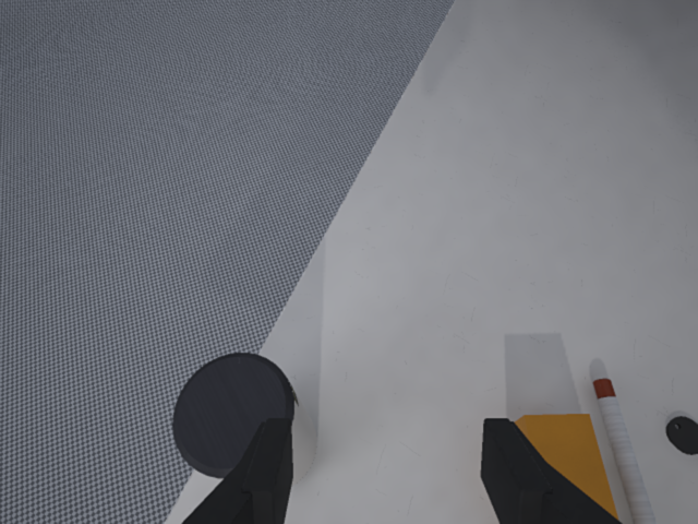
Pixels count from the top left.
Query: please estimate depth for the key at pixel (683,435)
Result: approx. 13.0 in
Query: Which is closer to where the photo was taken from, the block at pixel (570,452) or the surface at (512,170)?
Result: the block at pixel (570,452)
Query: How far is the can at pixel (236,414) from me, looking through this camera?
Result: approx. 9.3 in
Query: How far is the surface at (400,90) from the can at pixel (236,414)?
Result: approx. 73.8 in
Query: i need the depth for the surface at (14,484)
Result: approx. 46.6 in
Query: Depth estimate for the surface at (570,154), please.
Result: approx. 18.8 in
